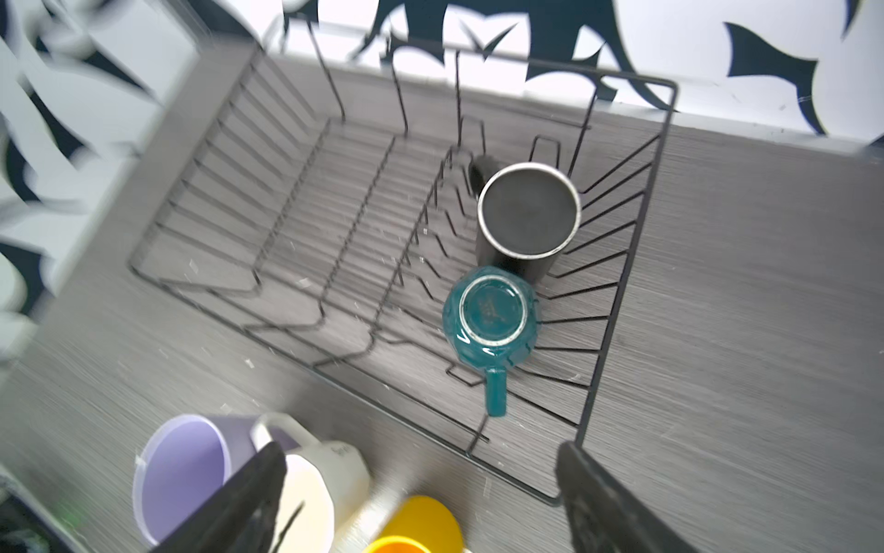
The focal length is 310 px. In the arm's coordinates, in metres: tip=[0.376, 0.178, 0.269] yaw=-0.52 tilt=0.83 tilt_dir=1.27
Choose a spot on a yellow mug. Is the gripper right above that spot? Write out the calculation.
Yellow mug: at (421, 528)
Spot straight below the gripper: (482, 415)
Offset right in the picture ≈ -0.048 m
Offset up in the picture ≈ -0.077 m
Picture right, in the arm's axes = (cos(yaw), sin(yaw)) = (cos(-0.52), sin(-0.52)) = (0.868, -0.497)
Picture up, in the arm's axes = (-sin(yaw), cos(yaw)) = (0.497, 0.868)
Move = offset right * picture right + offset up * picture up = -0.048 * (0.868, -0.497) + (-0.077) * (0.497, 0.868) = (-0.080, -0.043) m
Target = tip + move = (0.376, 0.178) + (-0.080, -0.043) = (0.296, 0.135) m
Length of the move = sqrt((-0.080)^2 + (-0.043)^2) = 0.091 m
Lined up (within 0.02 m)? 0.091 >= 0.02, so no
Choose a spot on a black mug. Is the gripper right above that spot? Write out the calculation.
Black mug: at (529, 200)
Spot straight below the gripper: (482, 415)
Offset right in the picture ≈ 0.054 m
Offset up in the picture ≈ 0.159 m
Picture right, in the arm's axes = (cos(yaw), sin(yaw)) = (cos(-0.52), sin(-0.52)) = (0.868, -0.497)
Picture up, in the arm's axes = (-sin(yaw), cos(yaw)) = (0.497, 0.868)
Move = offset right * picture right + offset up * picture up = 0.054 * (0.868, -0.497) + 0.159 * (0.497, 0.868) = (0.126, 0.111) m
Target = tip + move = (0.376, 0.178) + (0.126, 0.111) = (0.502, 0.289) m
Length of the move = sqrt(0.126^2 + 0.111^2) = 0.168 m
Lined up (within 0.02 m)? 0.168 >= 0.02, so no
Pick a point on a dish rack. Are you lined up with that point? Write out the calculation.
Dish rack: at (311, 231)
Spot straight below the gripper: (482, 415)
Offset right in the picture ≈ -0.220 m
Offset up in the picture ≈ 0.216 m
Picture right, in the arm's axes = (cos(yaw), sin(yaw)) = (cos(-0.52), sin(-0.52)) = (0.868, -0.497)
Picture up, in the arm's axes = (-sin(yaw), cos(yaw)) = (0.497, 0.868)
Move = offset right * picture right + offset up * picture up = -0.220 * (0.868, -0.497) + 0.216 * (0.497, 0.868) = (-0.084, 0.297) m
Target = tip + move = (0.376, 0.178) + (-0.084, 0.297) = (0.292, 0.475) m
Length of the move = sqrt((-0.084)^2 + 0.297^2) = 0.309 m
Lined up (within 0.02 m)? 0.309 >= 0.02, so no
